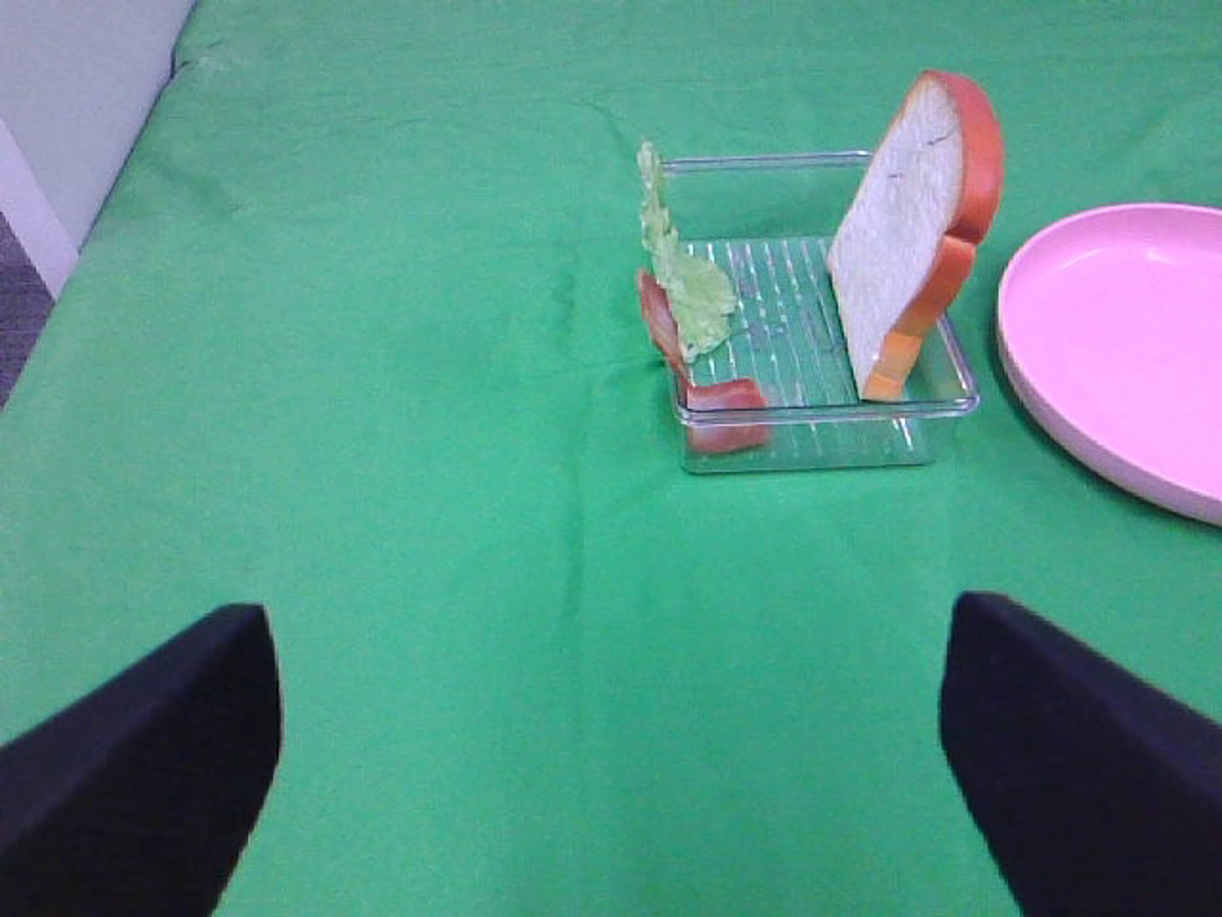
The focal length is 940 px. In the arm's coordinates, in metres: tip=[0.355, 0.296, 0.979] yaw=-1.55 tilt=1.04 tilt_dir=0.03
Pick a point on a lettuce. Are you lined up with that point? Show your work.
Lettuce: pixel (697, 287)
Where the gripper would land if lowered straight down: below the image
Error right in the image ≈ 0.054 m
Error up in the image ≈ 0.330 m
Image right, in the arm's axes = (cos(yaw), sin(yaw)) = (cos(-1.55), sin(-1.55)) = (0.021, -1.000)
Image up, in the arm's axes = (-sin(yaw), cos(yaw)) = (1.000, 0.021)
Move = error right × image right + error up × image up = 0.054 × (0.021, -1.000) + 0.330 × (1.000, 0.021) = (0.331, -0.047) m
New position = tip + move = (0.355, 0.296) + (0.331, -0.047) = (0.686, 0.249) m
Length of the move = √(0.331² + (-0.047)²) = 0.334 m
Lined up (within 0.02 m)? 0.334 ≥ 0.02, so no
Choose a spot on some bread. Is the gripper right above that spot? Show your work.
Bread: pixel (902, 253)
Where the gripper would land if lowered straight down: below the image
Error right in the image ≈ 0.139 m
Error up in the image ≈ 0.282 m
Image right, in the arm's axes = (cos(yaw), sin(yaw)) = (cos(-1.55), sin(-1.55)) = (0.021, -1.000)
Image up, in the arm's axes = (-sin(yaw), cos(yaw)) = (1.000, 0.021)
Move = error right × image right + error up × image up = 0.139 × (0.021, -1.000) + 0.282 × (1.000, 0.021) = (0.285, -0.133) m
New position = tip + move = (0.355, 0.296) + (0.285, -0.133) = (0.640, 0.163) m
Length of the move = √(0.285² + (-0.133)²) = 0.315 m
Lined up (within 0.02 m)? 0.315 ≥ 0.02, so no
